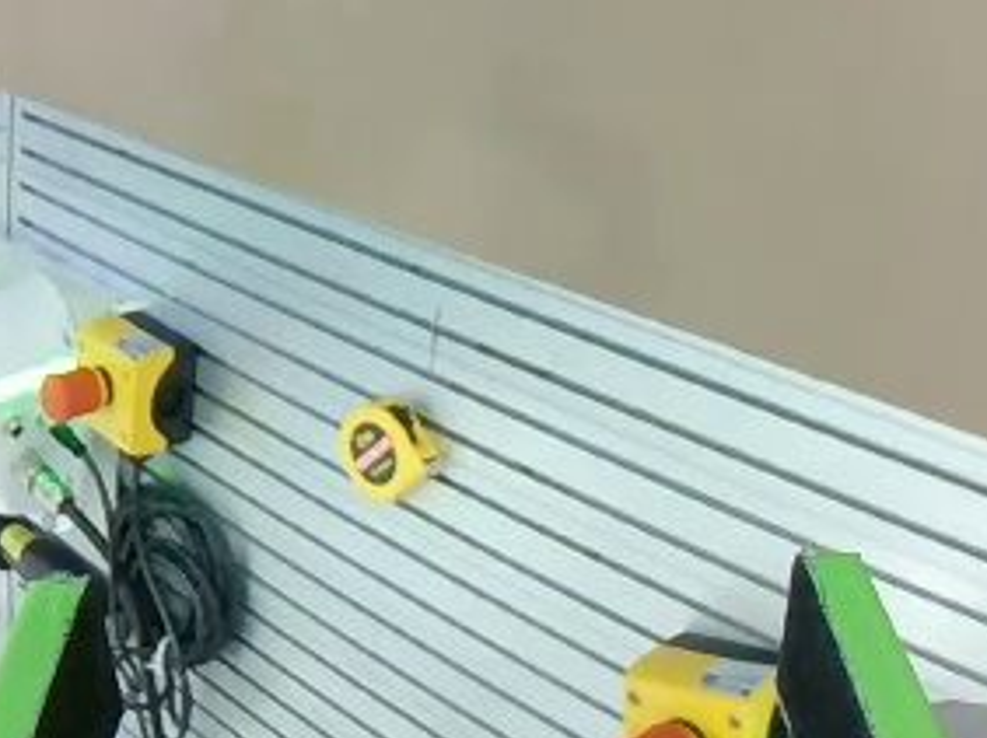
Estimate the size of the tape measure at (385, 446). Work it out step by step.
Real size: about 5.7 cm
Endpoints: (360, 408), (413, 487)
Size in pixels = sqrt((413 - 360)^2 + (487 - 408)^2) = 95 px
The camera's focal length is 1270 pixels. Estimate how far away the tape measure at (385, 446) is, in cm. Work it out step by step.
Depth = focal length * real size / size in pixels = 1270 * 5.7 / 95 = 76.2 cm
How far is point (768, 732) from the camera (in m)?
0.559
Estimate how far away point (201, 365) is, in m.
0.890
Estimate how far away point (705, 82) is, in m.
0.441
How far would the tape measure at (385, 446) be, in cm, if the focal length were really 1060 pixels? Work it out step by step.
Depth = focal length * real size / size in pixels = 1060 * 5.7 / 95 = 63.6 cm
